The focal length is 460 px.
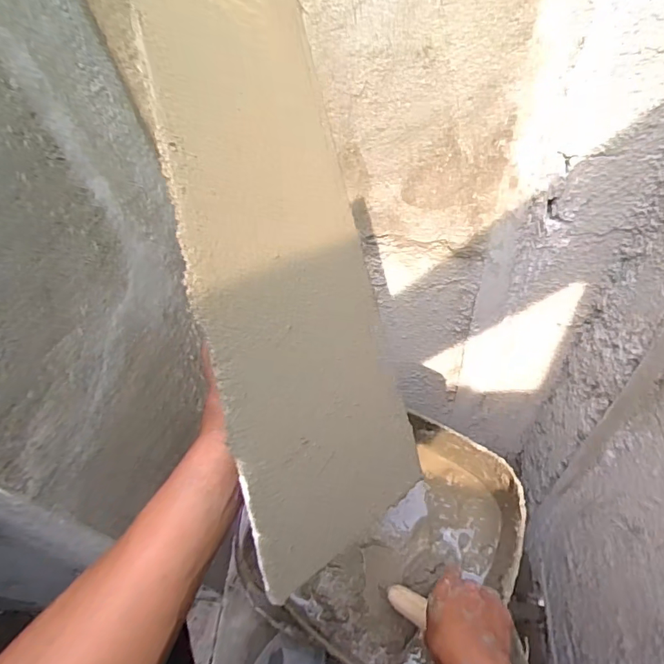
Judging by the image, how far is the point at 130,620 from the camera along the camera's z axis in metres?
0.285

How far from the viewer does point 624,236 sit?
1.052m

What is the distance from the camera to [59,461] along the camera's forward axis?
73.4 centimetres

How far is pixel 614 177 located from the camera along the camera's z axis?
0.940m

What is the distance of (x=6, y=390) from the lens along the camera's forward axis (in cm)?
64.3

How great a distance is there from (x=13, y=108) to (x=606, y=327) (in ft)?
4.300

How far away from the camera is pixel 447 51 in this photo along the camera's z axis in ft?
2.503

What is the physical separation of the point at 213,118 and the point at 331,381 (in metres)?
0.198

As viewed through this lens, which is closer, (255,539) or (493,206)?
(255,539)

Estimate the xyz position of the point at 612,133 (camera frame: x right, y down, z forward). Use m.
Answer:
(0.559, -0.396, 0.867)

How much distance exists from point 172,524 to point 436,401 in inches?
59.52

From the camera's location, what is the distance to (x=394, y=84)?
0.818m

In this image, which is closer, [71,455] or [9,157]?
[9,157]

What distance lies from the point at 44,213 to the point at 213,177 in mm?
527

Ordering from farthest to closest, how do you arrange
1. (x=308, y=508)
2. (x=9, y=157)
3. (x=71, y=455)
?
1. (x=71, y=455)
2. (x=9, y=157)
3. (x=308, y=508)

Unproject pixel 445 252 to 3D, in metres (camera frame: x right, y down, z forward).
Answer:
(0.295, -0.207, 1.163)

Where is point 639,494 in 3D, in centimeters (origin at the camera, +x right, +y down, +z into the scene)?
(71.8, 37.5, 105.3)

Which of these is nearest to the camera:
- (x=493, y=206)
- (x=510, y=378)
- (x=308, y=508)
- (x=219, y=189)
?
(x=219, y=189)

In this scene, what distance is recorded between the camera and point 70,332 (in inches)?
29.24

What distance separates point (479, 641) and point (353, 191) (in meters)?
0.831

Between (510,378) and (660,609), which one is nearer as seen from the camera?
(660,609)

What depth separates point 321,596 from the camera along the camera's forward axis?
68.3cm

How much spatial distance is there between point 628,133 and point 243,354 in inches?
37.30
